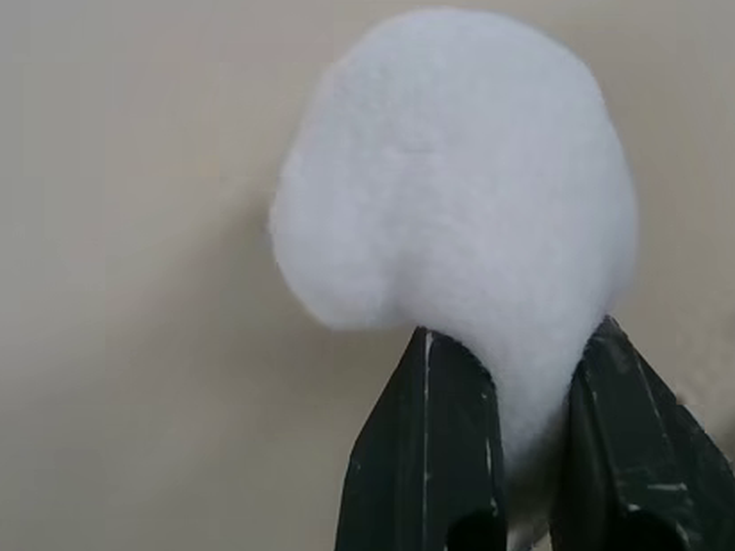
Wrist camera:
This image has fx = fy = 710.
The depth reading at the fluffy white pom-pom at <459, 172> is 7.5 centimeters.
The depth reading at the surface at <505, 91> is 7.7 centimeters.
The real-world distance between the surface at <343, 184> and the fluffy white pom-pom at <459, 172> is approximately 1.5 centimeters.
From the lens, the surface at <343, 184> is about 8.3 centimeters away.
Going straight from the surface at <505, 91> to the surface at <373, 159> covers 1.7 centimeters.
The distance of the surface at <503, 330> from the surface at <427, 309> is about 0.9 centimeters.
